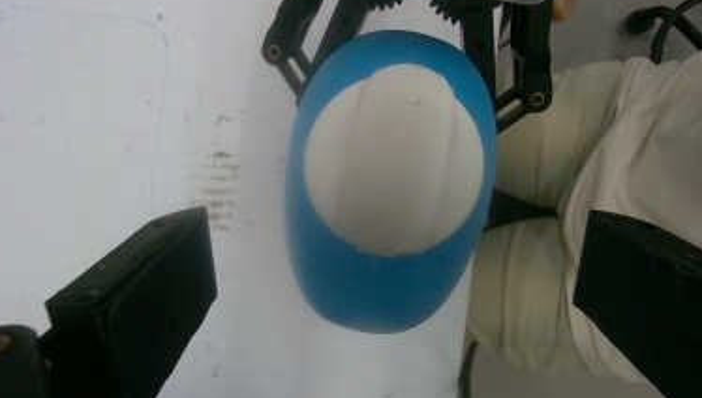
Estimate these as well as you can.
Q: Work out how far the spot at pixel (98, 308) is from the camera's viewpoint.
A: 6.1 cm
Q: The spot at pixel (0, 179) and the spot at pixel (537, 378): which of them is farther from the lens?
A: the spot at pixel (537, 378)
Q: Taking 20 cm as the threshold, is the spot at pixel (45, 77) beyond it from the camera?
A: yes
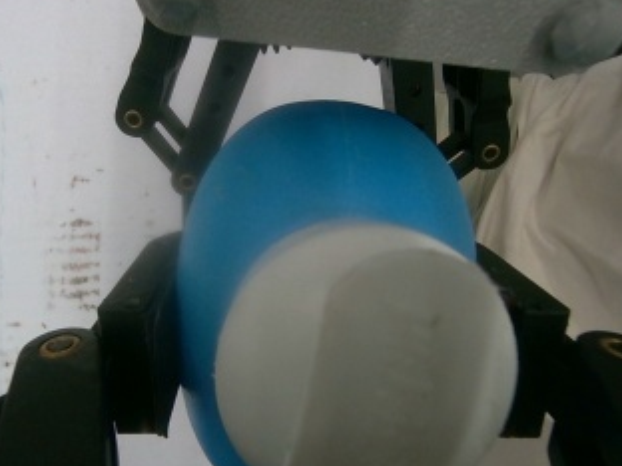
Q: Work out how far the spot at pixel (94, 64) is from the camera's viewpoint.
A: 32.7 cm
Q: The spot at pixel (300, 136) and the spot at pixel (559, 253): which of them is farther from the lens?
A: the spot at pixel (559, 253)
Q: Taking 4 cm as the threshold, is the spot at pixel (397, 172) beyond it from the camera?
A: yes
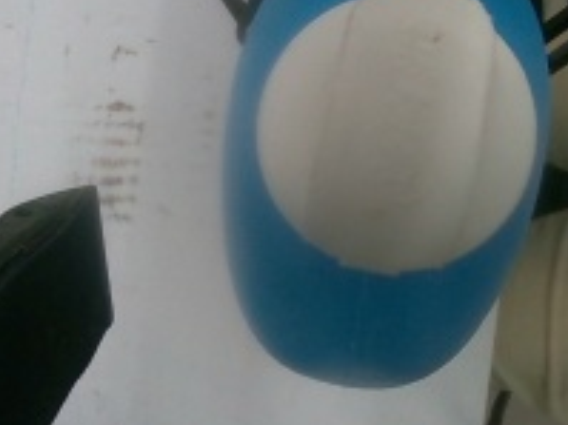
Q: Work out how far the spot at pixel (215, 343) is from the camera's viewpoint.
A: 38.6 cm
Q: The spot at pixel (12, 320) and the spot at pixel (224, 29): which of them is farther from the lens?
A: the spot at pixel (224, 29)
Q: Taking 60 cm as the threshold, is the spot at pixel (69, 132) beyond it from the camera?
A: no
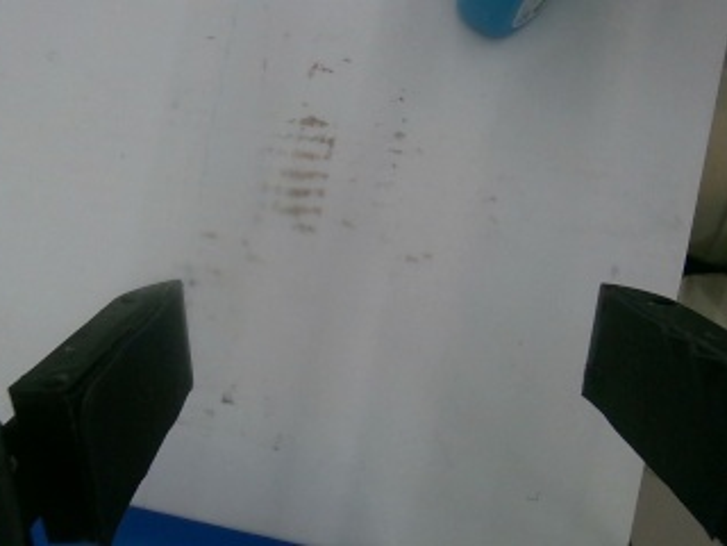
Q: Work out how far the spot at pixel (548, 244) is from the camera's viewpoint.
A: 30.9 cm
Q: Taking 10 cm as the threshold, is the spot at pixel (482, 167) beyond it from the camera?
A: yes
